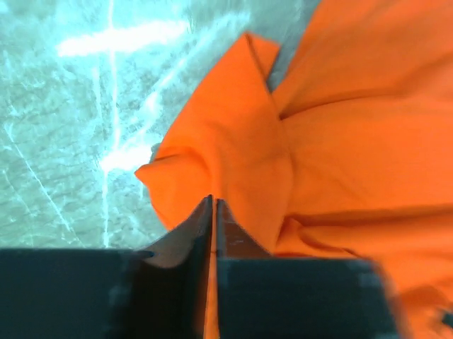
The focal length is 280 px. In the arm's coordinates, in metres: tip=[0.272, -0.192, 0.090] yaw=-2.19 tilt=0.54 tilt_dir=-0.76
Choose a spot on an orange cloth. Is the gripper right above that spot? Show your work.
Orange cloth: pixel (330, 165)
Spot straight below the gripper: (212, 175)
Gap right in the picture: about 0.096 m
Gap up in the picture: about -0.004 m
Picture right, in the arm's axes = (cos(yaw), sin(yaw)) = (cos(-2.19), sin(-2.19)) = (-0.580, -0.814)
Picture up, in the arm's axes = (-sin(yaw), cos(yaw)) = (0.814, -0.580)
Move = gap right * picture right + gap up * picture up = 0.096 * (-0.580, -0.814) + (-0.004) * (0.814, -0.580) = (-0.059, -0.076) m
Goal = tip + move = (0.272, -0.192) + (-0.059, -0.076) = (0.213, -0.268) m
Length of the move = sqrt((-0.059)^2 + (-0.076)^2) = 0.096 m
Lined up (within 0.02 m)? 0.096 >= 0.02, so no
